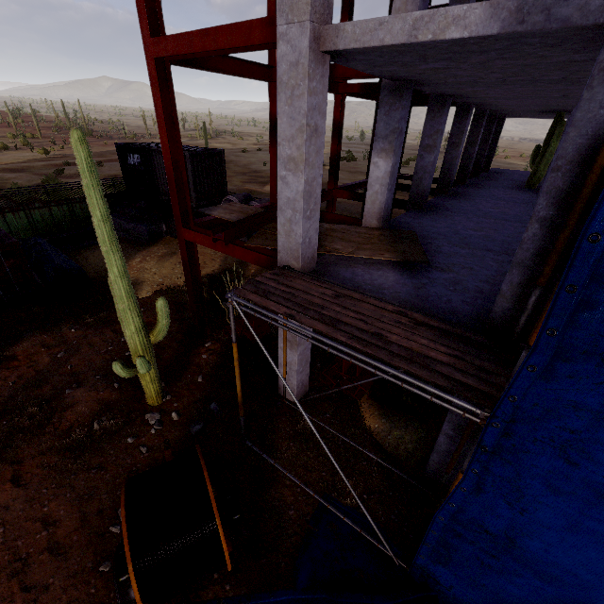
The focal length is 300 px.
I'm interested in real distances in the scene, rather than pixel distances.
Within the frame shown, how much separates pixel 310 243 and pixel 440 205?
29.8ft

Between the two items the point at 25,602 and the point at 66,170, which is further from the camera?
the point at 66,170

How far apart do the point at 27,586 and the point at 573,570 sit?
7.67 metres

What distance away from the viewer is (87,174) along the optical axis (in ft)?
16.8

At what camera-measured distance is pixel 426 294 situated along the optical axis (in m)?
5.82

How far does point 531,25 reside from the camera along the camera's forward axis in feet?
10.6

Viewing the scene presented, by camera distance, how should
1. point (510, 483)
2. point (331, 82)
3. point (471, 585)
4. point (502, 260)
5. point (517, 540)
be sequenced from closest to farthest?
point (510, 483) < point (517, 540) < point (471, 585) < point (502, 260) < point (331, 82)

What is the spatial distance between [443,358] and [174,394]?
7160 millimetres

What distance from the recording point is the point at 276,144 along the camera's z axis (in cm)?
1017

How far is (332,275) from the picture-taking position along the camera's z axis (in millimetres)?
6426

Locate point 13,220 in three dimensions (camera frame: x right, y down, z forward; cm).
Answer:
(-1510, -428, 1582)

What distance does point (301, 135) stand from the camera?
16.4ft

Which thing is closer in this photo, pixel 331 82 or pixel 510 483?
pixel 510 483

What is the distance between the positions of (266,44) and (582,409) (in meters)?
6.70

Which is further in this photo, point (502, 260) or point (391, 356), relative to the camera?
point (502, 260)

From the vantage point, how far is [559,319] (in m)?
2.39

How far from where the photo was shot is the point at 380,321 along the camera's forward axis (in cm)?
449

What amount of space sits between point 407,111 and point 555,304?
7.43 m

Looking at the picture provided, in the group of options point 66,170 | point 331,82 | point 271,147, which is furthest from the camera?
point 66,170

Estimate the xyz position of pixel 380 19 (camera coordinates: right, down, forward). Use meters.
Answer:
(1.04, -3.74, 4.00)

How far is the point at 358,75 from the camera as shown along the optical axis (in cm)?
787

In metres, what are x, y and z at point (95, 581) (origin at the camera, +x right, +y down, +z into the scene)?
(-3.37, 4.57, 4.94)

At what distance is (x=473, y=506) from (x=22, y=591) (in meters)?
6.96
